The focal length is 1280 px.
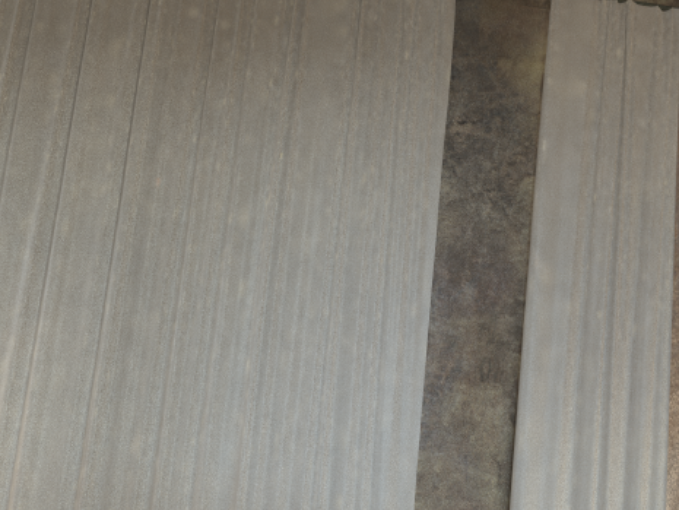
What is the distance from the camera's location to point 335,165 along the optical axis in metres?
12.5

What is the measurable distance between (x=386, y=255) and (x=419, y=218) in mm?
498

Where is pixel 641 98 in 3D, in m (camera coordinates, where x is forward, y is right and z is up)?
(13.42, 2.98, 1.52)

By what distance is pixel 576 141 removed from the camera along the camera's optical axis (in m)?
13.1

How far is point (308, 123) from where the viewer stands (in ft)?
41.6

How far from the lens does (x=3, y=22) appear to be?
1250 centimetres

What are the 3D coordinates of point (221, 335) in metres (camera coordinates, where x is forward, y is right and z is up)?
(11.74, -1.08, -0.74)

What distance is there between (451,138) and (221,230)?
256 cm

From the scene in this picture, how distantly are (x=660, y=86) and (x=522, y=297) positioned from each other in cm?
265

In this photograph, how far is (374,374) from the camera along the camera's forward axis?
39.2ft

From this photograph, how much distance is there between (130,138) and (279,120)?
1451mm

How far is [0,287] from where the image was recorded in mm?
11534

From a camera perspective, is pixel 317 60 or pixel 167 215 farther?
pixel 317 60

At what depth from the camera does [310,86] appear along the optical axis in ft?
42.0

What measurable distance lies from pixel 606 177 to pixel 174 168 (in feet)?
13.8

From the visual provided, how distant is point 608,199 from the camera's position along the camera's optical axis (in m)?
12.9

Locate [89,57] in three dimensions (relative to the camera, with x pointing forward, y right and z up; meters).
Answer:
(12.48, -2.42, 1.90)

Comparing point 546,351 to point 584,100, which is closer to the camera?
point 546,351

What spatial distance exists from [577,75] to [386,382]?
3.80 meters

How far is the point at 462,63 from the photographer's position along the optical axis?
1338 cm

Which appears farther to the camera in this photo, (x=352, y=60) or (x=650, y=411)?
(x=352, y=60)
